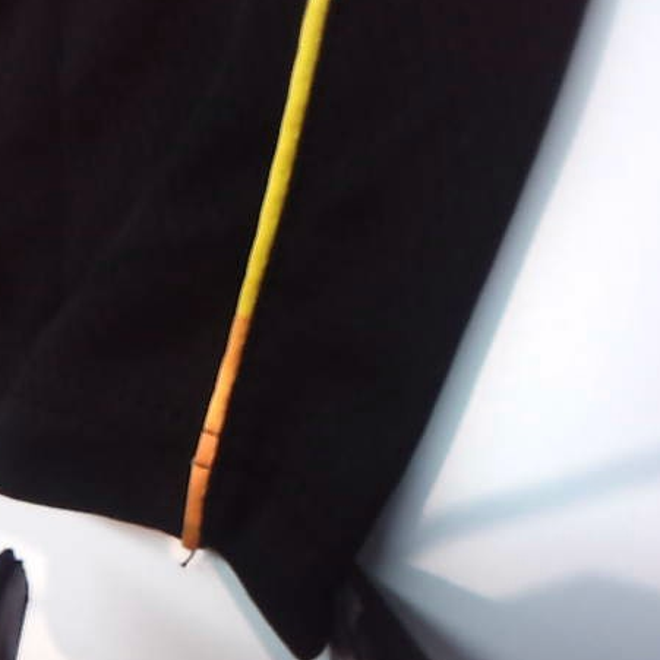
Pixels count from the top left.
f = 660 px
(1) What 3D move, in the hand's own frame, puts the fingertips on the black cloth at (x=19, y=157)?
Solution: Left 1.5 in / up 1.5 in / forward 2.8 in
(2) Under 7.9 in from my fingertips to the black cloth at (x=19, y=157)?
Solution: Yes
